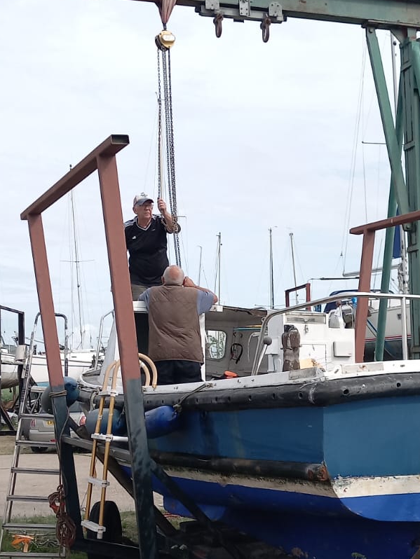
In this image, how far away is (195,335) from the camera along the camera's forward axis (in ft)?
22.4

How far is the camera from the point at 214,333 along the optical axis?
9944 mm

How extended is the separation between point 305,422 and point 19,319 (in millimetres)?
17137

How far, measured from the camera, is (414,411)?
13.7ft

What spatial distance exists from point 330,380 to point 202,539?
2.33 meters

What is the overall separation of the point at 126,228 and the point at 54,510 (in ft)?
8.57

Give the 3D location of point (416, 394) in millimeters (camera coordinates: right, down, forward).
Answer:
(987, 545, 4172)

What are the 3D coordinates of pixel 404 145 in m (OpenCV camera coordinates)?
(1.47, -1.01, 6.79)

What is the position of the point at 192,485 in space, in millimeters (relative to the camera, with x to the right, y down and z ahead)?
(-123, 1398, 5966)

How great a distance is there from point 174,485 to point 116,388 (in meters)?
1.53

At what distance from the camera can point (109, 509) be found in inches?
290

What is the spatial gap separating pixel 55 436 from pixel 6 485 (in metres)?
5.25

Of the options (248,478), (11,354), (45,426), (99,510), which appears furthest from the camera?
(11,354)

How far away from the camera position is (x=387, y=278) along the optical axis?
6.65 metres

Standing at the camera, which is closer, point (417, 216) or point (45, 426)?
point (417, 216)

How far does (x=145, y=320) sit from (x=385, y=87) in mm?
2908

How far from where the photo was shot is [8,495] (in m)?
7.67

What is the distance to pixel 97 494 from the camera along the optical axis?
394 inches

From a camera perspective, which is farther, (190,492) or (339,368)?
(190,492)

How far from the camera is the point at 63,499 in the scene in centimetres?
753

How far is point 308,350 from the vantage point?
865 cm

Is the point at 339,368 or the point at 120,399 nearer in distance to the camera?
the point at 339,368

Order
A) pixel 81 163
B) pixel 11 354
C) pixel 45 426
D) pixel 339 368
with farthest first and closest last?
pixel 11 354, pixel 45 426, pixel 81 163, pixel 339 368
